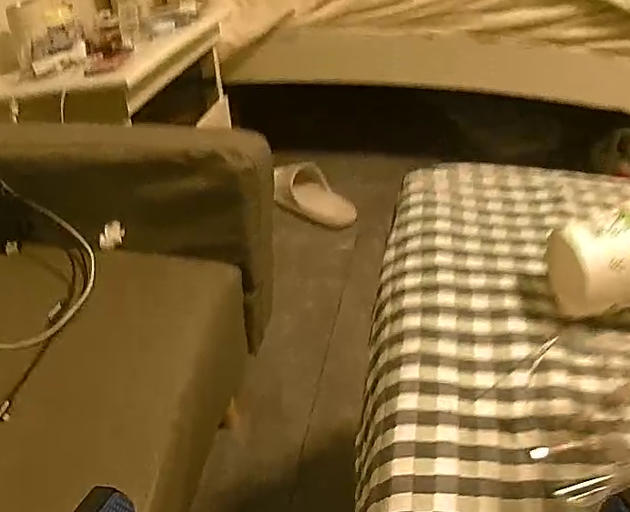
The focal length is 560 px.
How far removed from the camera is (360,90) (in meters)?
1.650

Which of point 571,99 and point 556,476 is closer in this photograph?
point 556,476

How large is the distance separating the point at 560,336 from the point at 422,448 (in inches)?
4.48

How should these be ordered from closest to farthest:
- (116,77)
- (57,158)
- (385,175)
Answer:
(57,158)
(116,77)
(385,175)

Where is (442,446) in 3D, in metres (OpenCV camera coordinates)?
(0.059, 0.090, 0.248)

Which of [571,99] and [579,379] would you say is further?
[571,99]

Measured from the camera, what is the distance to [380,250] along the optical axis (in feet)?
3.933

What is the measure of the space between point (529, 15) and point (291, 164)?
72.5 centimetres

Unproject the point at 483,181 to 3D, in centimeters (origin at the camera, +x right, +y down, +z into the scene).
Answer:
(13.6, -6.3, 44.2)

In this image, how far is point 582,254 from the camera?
0.283m

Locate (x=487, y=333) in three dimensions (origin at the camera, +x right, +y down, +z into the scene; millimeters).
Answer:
(97, 43, 304)

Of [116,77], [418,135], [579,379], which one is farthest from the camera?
[418,135]

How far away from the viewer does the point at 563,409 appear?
25.8 cm

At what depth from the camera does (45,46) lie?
92.6 centimetres

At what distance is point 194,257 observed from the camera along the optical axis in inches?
29.16

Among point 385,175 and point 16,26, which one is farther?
point 385,175

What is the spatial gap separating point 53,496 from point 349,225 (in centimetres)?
92.6

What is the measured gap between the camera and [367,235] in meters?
1.246

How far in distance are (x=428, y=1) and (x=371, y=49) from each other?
18.2cm

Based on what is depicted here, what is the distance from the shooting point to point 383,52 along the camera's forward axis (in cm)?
128.9

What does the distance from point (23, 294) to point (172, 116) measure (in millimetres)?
643

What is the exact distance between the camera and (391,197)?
135.8cm

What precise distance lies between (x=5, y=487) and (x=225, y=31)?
3.780ft
